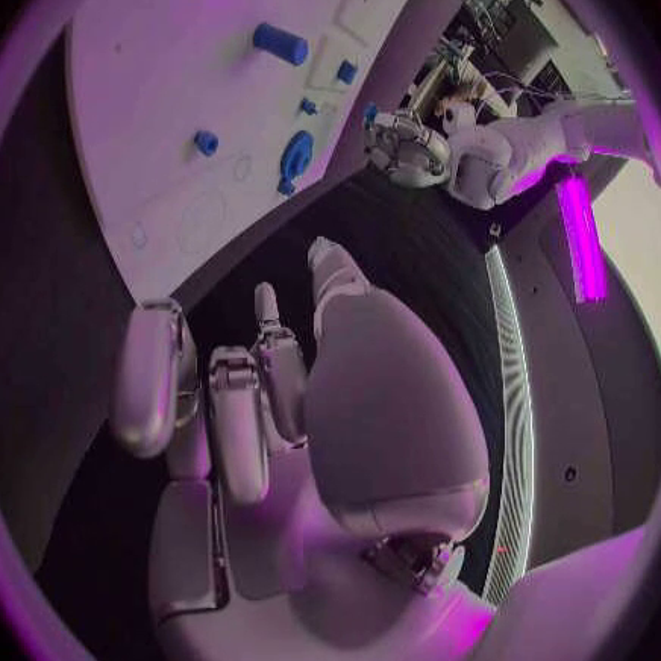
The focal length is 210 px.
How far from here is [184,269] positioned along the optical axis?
0.190 meters

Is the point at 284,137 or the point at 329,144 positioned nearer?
the point at 284,137

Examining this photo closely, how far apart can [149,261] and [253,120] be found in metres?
0.142

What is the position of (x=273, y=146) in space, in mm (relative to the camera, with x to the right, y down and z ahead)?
(-65, -174, 196)

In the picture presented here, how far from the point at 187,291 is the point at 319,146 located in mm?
282

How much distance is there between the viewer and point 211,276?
0.279 metres

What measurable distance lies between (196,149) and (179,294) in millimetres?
163

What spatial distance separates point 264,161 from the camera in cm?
20.2

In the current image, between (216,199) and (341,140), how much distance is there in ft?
1.087

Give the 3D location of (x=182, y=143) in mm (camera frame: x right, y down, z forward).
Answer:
(-104, -107, 97)

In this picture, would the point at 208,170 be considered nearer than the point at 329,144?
Yes

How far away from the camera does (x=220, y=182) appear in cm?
16.3

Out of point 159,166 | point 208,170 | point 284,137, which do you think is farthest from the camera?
point 284,137

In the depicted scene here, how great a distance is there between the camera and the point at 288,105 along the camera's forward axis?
0.165 m

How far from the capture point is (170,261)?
0.162 metres

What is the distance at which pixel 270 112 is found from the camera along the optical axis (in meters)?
0.154

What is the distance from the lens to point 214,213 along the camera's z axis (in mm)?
185

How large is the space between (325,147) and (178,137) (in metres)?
0.298

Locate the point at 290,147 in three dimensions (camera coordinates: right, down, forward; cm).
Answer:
(-5.0, -18.8, 21.8)

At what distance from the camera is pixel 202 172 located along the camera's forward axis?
5.27 inches

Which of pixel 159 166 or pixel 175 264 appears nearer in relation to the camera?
pixel 159 166

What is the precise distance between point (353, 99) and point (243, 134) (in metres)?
0.252

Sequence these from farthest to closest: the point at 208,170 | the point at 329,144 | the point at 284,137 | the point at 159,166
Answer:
1. the point at 329,144
2. the point at 284,137
3. the point at 208,170
4. the point at 159,166
